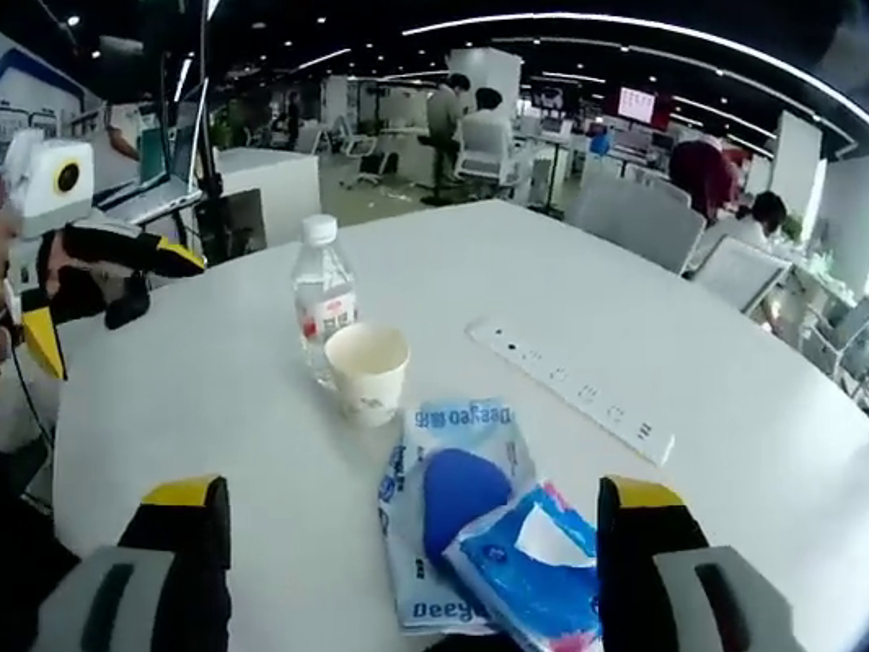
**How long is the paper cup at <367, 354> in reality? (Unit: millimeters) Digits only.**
96

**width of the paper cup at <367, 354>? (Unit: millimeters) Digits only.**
64

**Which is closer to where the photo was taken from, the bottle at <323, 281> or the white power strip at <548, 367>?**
bottle

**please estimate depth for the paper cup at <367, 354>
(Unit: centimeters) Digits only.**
29.6

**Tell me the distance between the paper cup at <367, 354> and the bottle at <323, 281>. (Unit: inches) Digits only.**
3.0

